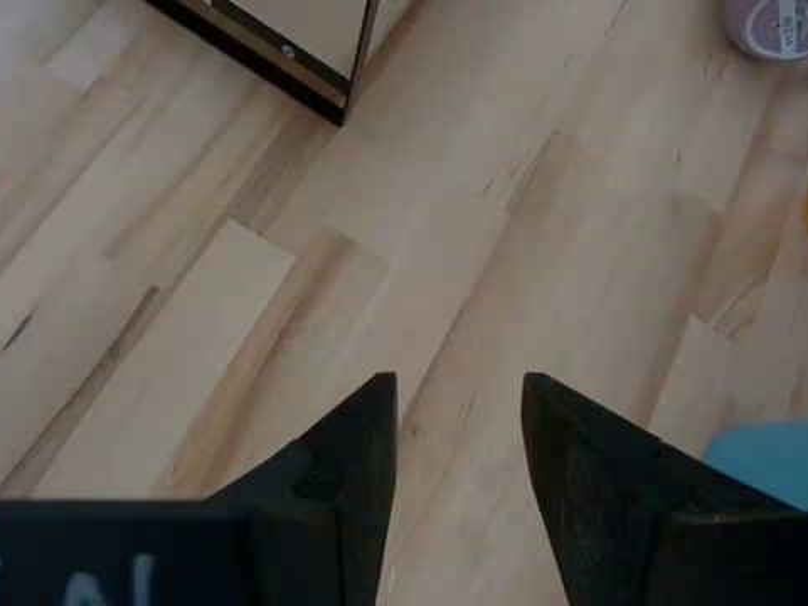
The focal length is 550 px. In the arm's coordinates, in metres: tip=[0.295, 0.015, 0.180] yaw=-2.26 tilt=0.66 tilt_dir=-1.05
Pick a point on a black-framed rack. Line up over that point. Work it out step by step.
Black-framed rack: at (226, 26)
Where the gripper would land: (344, 435)
Error right in the picture ≈ -0.075 m
Error up in the picture ≈ 0.205 m
Picture right, in the arm's axes = (cos(yaw), sin(yaw)) = (cos(-2.26), sin(-2.26)) = (-0.636, -0.772)
Picture up, in the arm's axes = (-sin(yaw), cos(yaw)) = (0.772, -0.636)
Move = error right × picture right + error up × picture up = -0.075 × (-0.636, -0.772) + 0.205 × (0.772, -0.636) = (0.206, -0.072) m
New position = tip + move = (0.295, 0.015) + (0.206, -0.072) = (0.501, -0.057) m
Length of the move = √(0.206² + (-0.072)²) = 0.218 m
Lined up already (within 0.02 m)? 0.218 ≥ 0.02, so no
